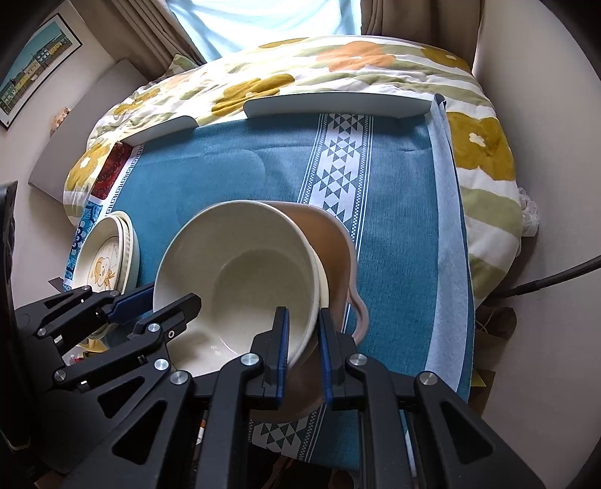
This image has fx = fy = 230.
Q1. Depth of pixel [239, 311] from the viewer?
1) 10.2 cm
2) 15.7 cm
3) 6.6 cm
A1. 2

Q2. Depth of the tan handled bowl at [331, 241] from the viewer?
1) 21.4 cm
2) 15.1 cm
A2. 2

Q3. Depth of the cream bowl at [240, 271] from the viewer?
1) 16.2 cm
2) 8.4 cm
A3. 1

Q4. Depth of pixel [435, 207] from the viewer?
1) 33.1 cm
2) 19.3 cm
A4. 2

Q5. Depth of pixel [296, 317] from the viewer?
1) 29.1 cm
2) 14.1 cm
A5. 2

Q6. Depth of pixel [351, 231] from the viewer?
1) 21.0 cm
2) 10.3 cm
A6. 1

